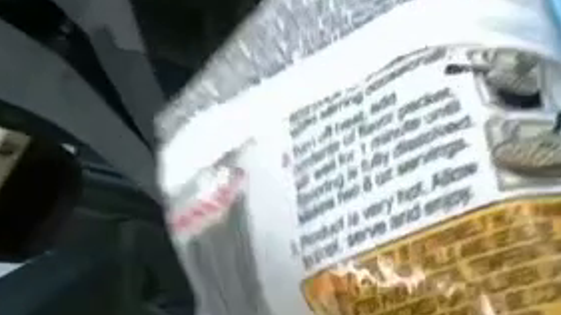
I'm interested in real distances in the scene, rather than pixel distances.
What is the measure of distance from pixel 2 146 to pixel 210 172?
122mm

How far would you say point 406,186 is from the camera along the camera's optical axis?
0.07m

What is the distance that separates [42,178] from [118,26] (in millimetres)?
83

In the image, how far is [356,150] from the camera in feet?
0.26

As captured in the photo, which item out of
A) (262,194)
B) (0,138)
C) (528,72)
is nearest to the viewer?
(528,72)

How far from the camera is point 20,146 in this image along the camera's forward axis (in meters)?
0.20

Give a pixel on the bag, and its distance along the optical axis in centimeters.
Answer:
(452, 184), 7.0 centimeters

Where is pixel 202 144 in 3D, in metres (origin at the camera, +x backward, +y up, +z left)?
(-0.100, 0.002, 0.012)

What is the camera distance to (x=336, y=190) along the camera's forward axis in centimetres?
7.9

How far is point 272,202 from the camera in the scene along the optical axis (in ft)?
0.28

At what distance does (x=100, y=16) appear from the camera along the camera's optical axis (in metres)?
0.15

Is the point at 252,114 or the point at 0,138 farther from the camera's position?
the point at 0,138

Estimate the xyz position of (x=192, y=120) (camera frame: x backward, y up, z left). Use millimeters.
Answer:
(-104, 6, 14)

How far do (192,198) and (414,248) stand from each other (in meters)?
0.04

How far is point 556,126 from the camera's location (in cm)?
6.6

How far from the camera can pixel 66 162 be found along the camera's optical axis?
212 millimetres

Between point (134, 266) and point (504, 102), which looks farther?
point (134, 266)

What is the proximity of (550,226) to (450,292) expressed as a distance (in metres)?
0.01
